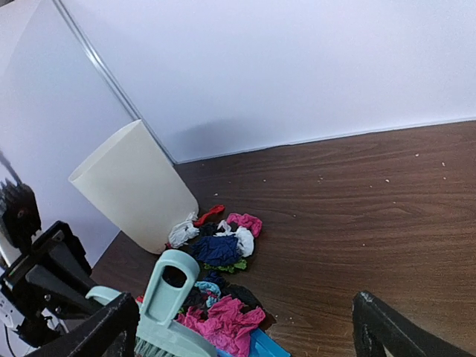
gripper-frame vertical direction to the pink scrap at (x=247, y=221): down
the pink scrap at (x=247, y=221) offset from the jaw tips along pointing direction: 0.328 meters
